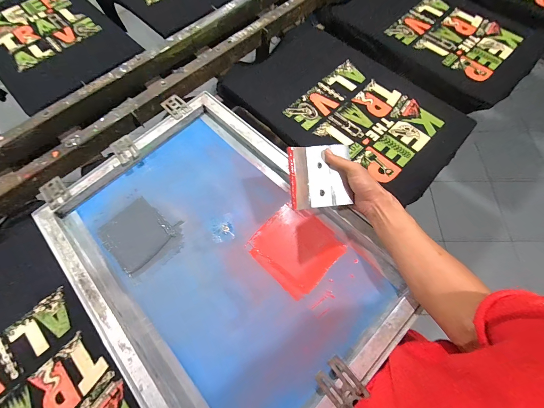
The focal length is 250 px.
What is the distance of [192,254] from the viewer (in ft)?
1.747

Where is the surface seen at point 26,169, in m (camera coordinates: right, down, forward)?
(-0.596, -0.083, 0.607)

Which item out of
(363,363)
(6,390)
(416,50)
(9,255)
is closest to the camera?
(363,363)

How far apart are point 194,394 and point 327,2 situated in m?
1.193

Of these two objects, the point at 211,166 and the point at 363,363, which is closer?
the point at 363,363

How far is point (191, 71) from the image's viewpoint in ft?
2.387

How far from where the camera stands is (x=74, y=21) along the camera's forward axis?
2.869ft

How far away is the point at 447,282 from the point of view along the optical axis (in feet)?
1.251

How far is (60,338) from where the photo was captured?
0.503m

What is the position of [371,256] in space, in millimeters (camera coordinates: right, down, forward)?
(199, 105, 496)

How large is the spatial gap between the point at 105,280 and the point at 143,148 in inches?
12.55

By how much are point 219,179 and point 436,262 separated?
455 mm

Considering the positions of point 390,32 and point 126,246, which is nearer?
point 126,246

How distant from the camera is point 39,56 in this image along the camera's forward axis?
81.7cm

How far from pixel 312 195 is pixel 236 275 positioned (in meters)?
0.226

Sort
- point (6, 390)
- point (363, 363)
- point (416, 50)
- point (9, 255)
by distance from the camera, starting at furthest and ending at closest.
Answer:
point (416, 50) → point (9, 255) → point (6, 390) → point (363, 363)

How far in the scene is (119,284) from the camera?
20.36 inches

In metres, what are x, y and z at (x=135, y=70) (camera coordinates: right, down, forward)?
(-0.405, -0.396, 0.738)

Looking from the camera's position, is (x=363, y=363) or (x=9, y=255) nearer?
(x=363, y=363)

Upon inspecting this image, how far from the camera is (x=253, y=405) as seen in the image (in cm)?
42.3

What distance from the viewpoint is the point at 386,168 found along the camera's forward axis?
2.091ft

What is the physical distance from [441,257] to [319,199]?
212mm

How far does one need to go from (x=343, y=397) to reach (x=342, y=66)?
835 millimetres
